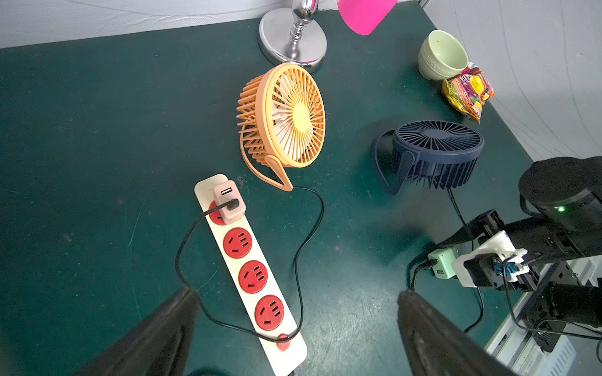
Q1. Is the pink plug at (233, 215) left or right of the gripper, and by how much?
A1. left by 72 millimeters

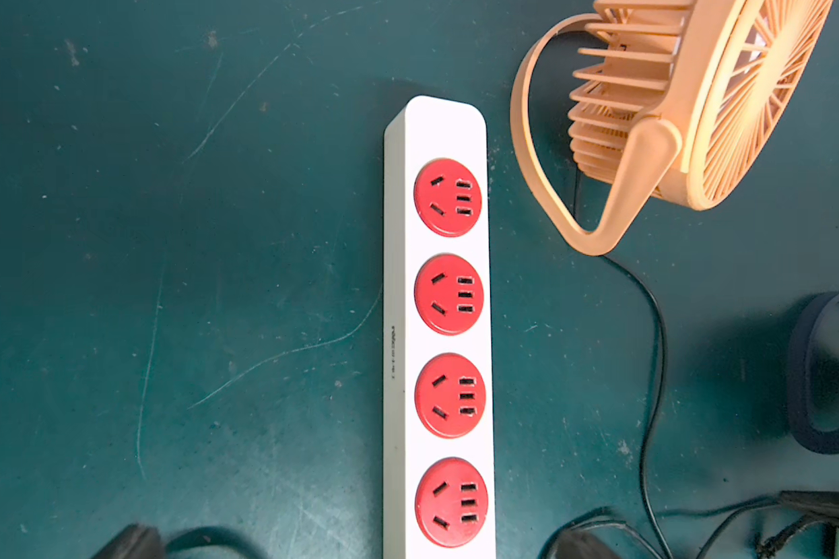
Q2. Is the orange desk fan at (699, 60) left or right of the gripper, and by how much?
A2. right by 130 millimeters

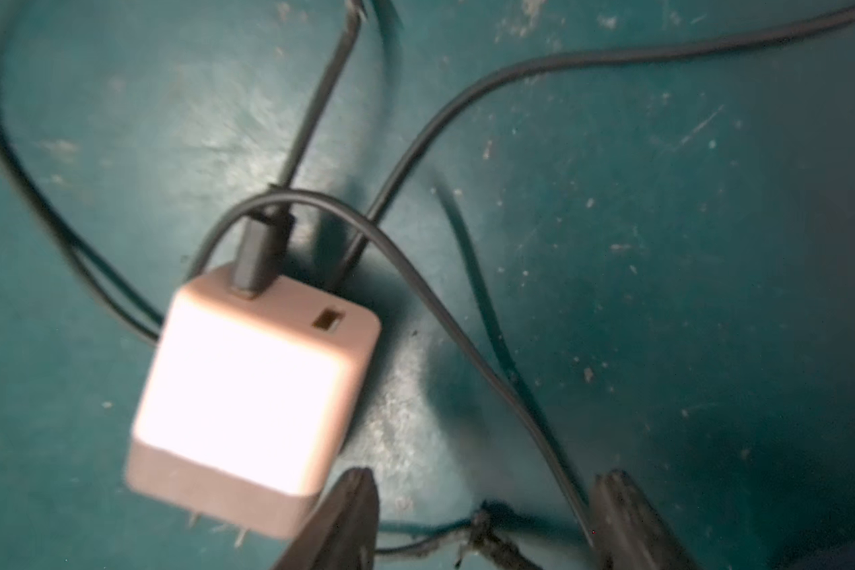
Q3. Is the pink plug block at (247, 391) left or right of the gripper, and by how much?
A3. left by 48 millimeters

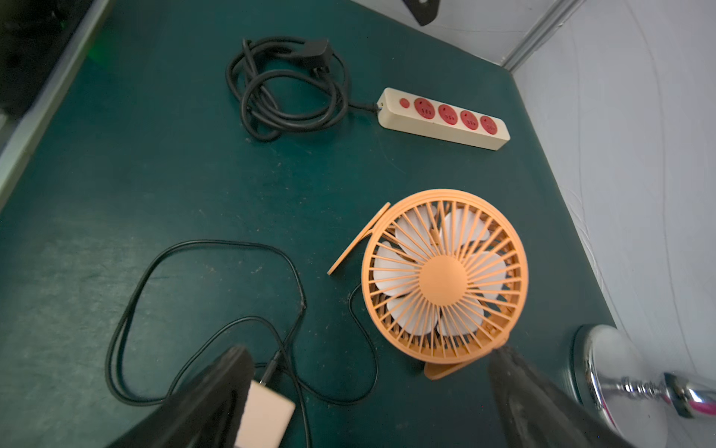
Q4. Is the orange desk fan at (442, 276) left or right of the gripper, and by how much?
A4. right by 58 millimeters

